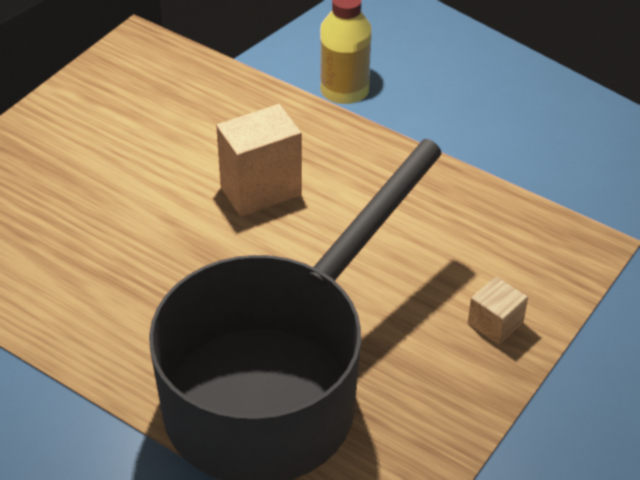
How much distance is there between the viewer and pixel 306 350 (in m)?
1.137

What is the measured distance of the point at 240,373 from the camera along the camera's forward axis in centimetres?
111.9

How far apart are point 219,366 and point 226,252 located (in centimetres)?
14.0

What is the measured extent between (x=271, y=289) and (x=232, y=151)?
16.0 centimetres

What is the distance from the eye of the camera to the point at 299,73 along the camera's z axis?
4.639ft

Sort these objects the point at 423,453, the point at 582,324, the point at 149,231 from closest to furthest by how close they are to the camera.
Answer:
1. the point at 423,453
2. the point at 582,324
3. the point at 149,231

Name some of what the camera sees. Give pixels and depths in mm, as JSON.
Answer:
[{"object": "pot", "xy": [268, 352], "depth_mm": 1135}, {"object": "block", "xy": [497, 310], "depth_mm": 1128}]

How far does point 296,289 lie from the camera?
1.108 meters

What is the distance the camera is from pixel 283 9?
3.012 m

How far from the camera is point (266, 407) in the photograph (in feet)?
3.589

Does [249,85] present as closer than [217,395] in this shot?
No

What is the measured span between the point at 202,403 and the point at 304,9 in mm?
2034

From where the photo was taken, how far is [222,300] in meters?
1.118

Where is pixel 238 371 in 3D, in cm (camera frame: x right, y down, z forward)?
(-7.1, 11.4, 112.0)

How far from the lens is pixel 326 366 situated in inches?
44.28

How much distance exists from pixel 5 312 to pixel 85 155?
216mm

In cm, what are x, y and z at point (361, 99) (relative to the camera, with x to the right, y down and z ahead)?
(4.4, -15.1, 138.3)

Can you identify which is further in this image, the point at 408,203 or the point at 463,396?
the point at 408,203
